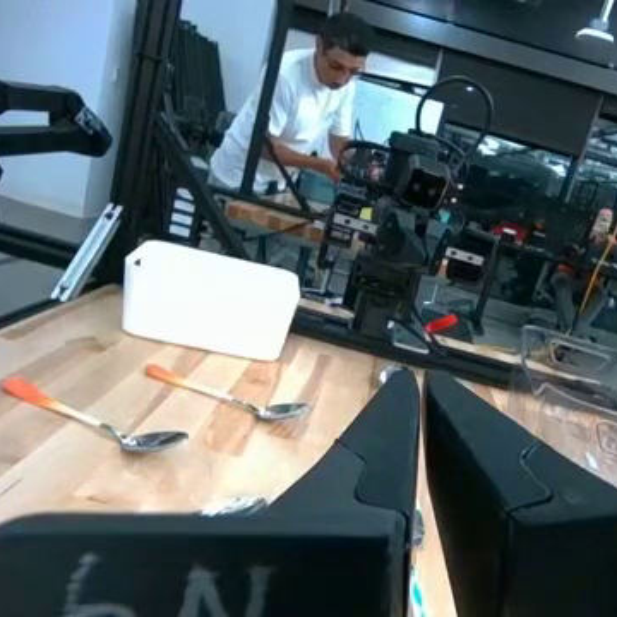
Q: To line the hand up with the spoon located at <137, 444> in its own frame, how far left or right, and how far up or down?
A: left by 17.7 cm and down by 17.2 cm
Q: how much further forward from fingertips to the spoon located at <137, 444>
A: about 23.0 cm
